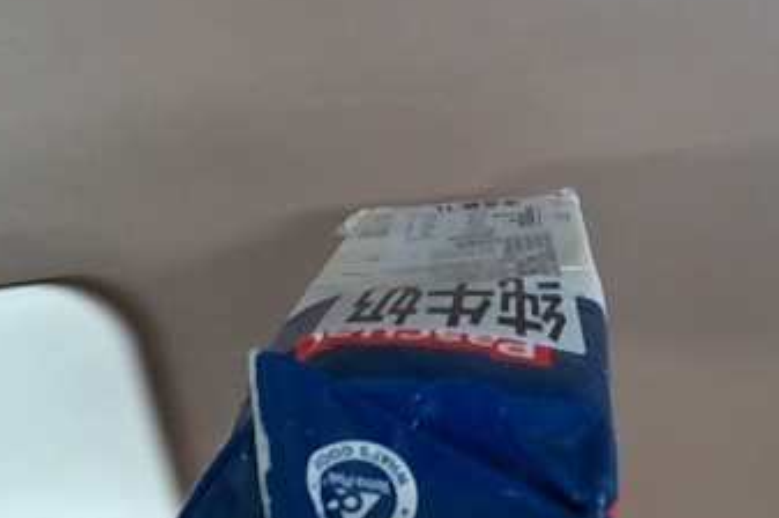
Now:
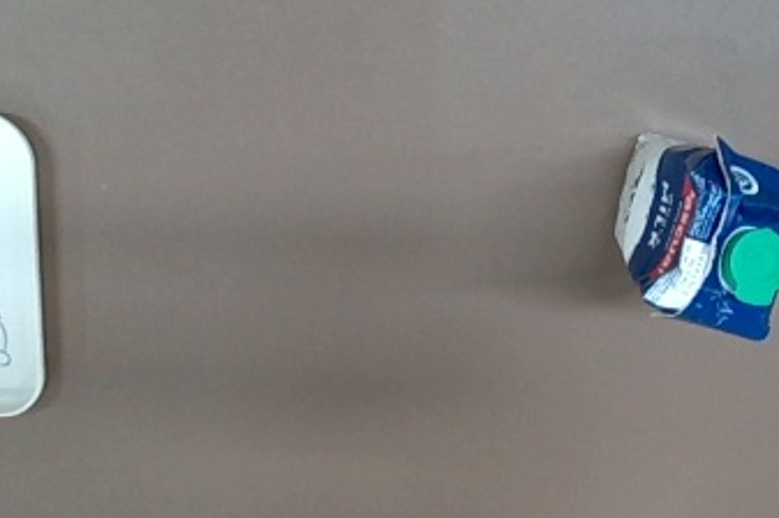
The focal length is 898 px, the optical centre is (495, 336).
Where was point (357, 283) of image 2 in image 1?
[657, 416]
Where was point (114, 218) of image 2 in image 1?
hidden
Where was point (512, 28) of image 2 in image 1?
out of view
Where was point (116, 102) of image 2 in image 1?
[235, 225]
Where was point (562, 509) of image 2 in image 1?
out of view
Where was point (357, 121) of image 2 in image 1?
[628, 174]
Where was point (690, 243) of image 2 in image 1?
out of view
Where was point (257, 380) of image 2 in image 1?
out of view
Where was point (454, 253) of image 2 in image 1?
out of view
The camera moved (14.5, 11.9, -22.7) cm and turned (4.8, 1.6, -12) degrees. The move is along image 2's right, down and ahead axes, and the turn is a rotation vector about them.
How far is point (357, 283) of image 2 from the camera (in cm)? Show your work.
Same point in image 1: (657, 416)
Lens distortion: small
Without the rotation = (657, 416) rotated by (-4.8, -1.6, 12) degrees = (605, 521)
Shift in x = 605 - 357 = 248 px
Pixels from centre = 605 - 495 = 110 px
Depth = (focal length * move right - pixels from centre * move ahead) / shift = (898 * 14.5 - 110 * (-22.7)) / 248 = (13021 - (-2497)) / 248 = 15518 / 248 = 62.6 cm
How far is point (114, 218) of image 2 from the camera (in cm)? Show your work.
Same point in image 1: hidden, so can't triangulate
Depth by eye ≈ 62.1 cm
